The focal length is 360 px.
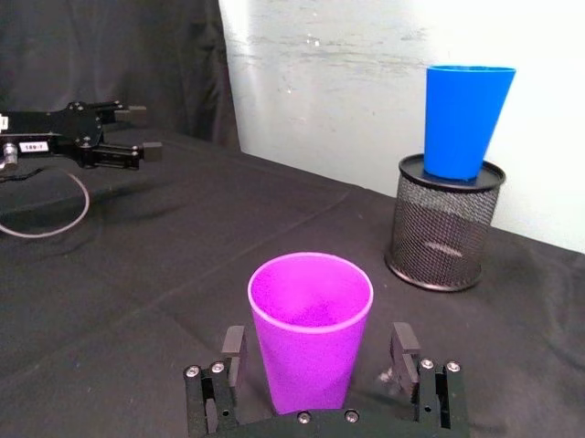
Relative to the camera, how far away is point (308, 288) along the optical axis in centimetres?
21.1

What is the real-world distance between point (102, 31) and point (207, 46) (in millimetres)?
246

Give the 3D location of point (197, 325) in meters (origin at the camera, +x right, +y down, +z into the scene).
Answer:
(-0.072, 0.081, 0.275)

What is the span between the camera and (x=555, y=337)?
0.263 meters

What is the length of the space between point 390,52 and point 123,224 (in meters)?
0.607

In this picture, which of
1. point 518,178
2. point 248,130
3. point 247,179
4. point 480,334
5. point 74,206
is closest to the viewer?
point 480,334

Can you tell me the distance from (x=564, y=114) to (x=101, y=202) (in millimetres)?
716

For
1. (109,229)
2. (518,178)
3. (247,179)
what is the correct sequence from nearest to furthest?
1. (109,229)
2. (247,179)
3. (518,178)

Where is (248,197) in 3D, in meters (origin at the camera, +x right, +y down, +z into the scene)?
(-0.060, -0.030, 0.493)

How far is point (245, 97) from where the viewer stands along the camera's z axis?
1.050m

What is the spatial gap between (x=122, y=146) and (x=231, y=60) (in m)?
0.782

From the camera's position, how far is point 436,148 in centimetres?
28.8

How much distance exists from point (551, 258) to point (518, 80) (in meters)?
0.386

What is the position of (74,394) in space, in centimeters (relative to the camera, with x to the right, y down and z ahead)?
(-13.5, 10.9, 22.1)

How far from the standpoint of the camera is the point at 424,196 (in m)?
0.285

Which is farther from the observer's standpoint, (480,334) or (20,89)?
(20,89)

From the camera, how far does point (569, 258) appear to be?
357 millimetres

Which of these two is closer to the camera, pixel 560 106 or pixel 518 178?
pixel 560 106

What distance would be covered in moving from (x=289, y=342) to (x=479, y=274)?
0.239 metres

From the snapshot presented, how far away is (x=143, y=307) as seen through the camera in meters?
0.293

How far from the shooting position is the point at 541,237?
2.174 ft

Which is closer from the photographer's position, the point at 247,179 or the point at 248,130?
the point at 247,179

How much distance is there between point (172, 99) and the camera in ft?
2.899
